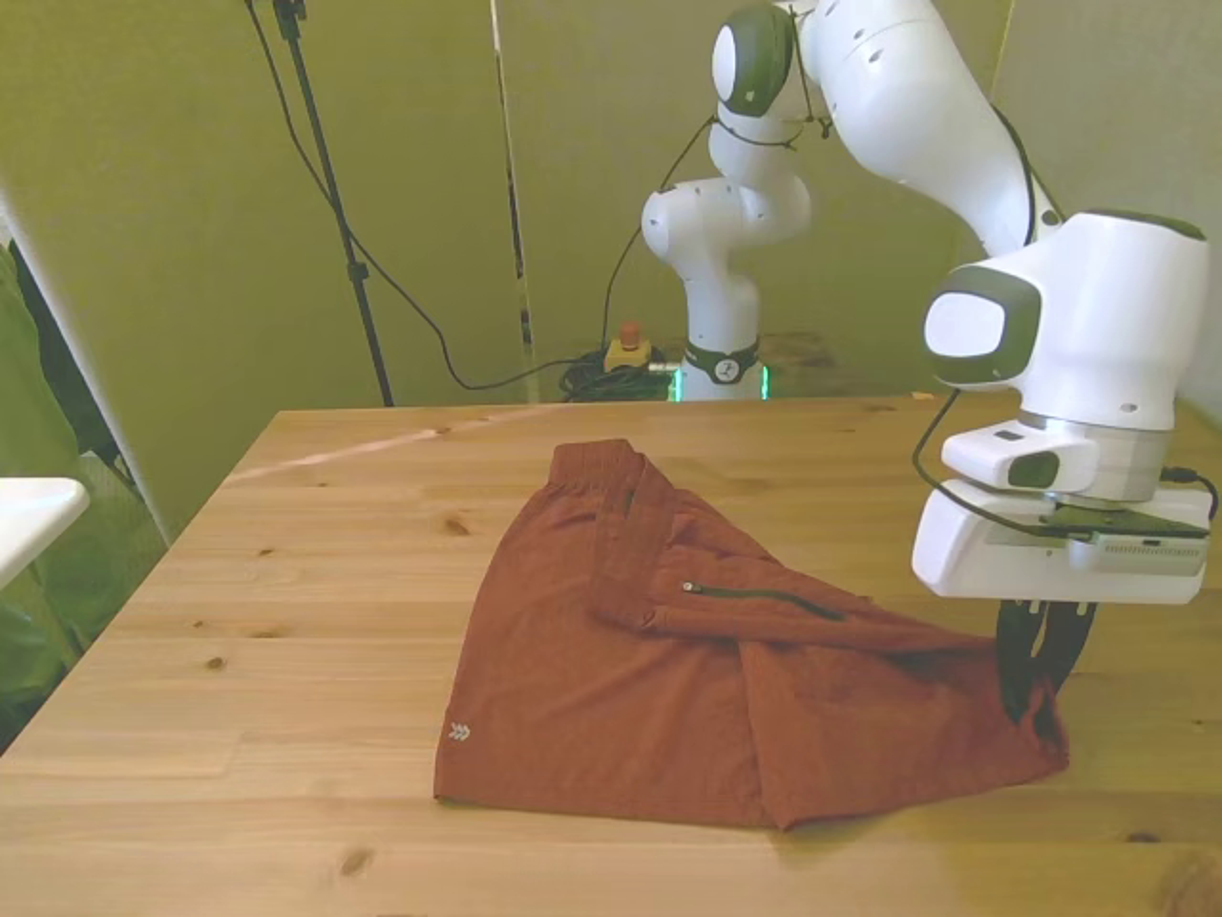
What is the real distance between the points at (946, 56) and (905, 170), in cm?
8.7
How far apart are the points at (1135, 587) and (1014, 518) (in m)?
0.104
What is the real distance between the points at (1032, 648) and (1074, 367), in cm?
19.5
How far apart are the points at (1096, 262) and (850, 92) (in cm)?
26.6
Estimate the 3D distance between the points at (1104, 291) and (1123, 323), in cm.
2.3
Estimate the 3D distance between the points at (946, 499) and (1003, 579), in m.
0.066
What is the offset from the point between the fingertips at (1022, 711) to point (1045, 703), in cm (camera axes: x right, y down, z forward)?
0.9, -1.0, -1.3
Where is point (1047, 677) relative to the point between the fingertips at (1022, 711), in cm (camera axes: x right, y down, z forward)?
0.9, -3.0, -1.6
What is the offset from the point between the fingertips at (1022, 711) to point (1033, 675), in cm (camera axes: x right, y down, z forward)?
-0.2, -3.2, -1.9
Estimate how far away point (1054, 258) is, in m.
0.481
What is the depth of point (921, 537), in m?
0.511
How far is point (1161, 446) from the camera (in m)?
0.458
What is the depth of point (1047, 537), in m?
0.495
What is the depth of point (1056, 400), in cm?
47.5
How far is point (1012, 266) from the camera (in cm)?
51.0
